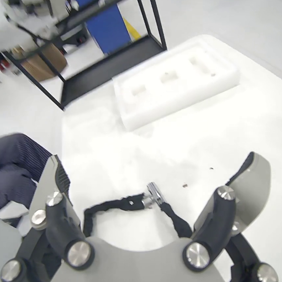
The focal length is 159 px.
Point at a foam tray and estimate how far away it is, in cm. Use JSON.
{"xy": [175, 84], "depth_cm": 40.2}
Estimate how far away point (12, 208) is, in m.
0.898
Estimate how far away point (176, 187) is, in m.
0.307
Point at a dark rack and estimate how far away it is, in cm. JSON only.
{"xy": [124, 51], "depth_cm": 107.9}
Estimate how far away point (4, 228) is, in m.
0.362
